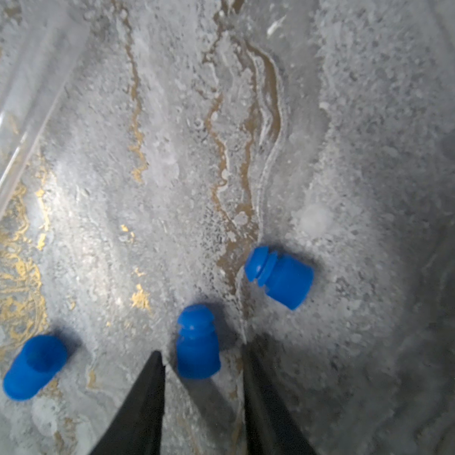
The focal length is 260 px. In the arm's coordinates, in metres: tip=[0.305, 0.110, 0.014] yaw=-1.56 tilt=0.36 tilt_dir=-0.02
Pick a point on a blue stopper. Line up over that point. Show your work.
Blue stopper: pixel (39, 361)
Where the gripper would land: (208, 368)
Offset right in the picture: about -0.063 m
Offset up in the picture: about 0.002 m
Picture right, in the arm's axes = (cos(yaw), sin(yaw)) = (cos(-1.56), sin(-1.56)) = (0.011, -1.000)
Picture up, in the arm's axes = (-sin(yaw), cos(yaw)) = (1.000, 0.011)
Move = offset right * picture right + offset up * picture up = -0.063 * (0.011, -1.000) + 0.002 * (1.000, 0.011) = (0.001, 0.063) m
New position = tip + move = (0.305, 0.110) + (0.001, 0.063) = (0.306, 0.173) m
Length of the move = sqrt(0.001^2 + 0.063^2) = 0.063 m
Already lined up (within 0.02 m)? 0.063 >= 0.02, so no
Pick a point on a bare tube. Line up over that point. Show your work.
Bare tube: pixel (57, 33)
Where the gripper would land: (208, 368)
Offset right in the picture: about -0.056 m
Offset up in the picture: about 0.114 m
Picture right, in the arm's axes = (cos(yaw), sin(yaw)) = (cos(-1.56), sin(-1.56)) = (0.011, -1.000)
Picture up, in the arm's axes = (-sin(yaw), cos(yaw)) = (1.000, 0.011)
Move = offset right * picture right + offset up * picture up = -0.056 * (0.011, -1.000) + 0.114 * (1.000, 0.011) = (0.113, 0.057) m
New position = tip + move = (0.305, 0.110) + (0.113, 0.057) = (0.418, 0.167) m
Length of the move = sqrt(0.113^2 + 0.057^2) = 0.127 m
Already lined up (within 0.02 m)? 0.127 >= 0.02, so no
